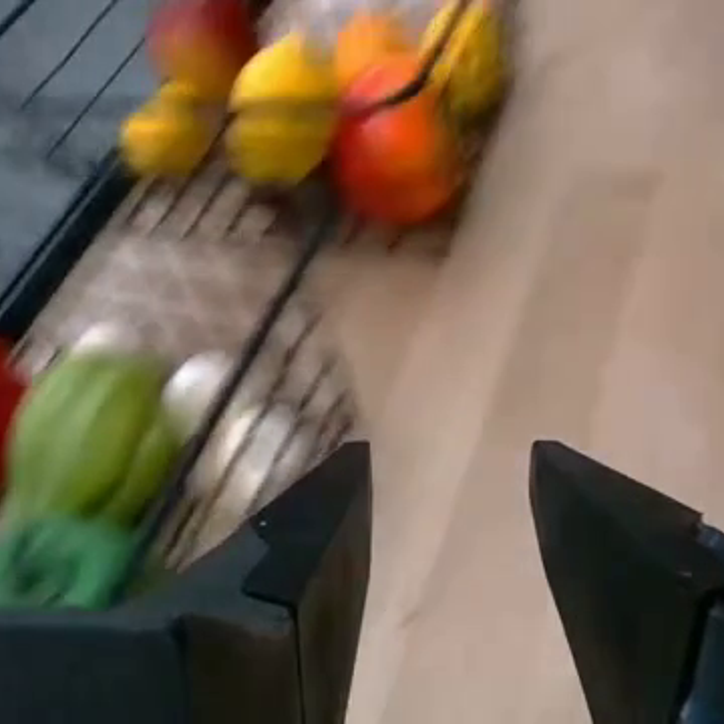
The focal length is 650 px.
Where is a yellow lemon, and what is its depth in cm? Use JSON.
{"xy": [286, 87], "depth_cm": 30.8}
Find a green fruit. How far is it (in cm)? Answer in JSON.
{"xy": [97, 439], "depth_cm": 27.5}
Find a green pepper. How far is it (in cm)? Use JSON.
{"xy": [53, 562], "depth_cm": 23.1}
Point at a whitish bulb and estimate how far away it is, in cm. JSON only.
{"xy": [101, 340], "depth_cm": 33.1}
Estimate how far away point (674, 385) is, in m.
0.282
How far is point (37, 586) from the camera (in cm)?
22.4
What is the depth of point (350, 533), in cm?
8.2
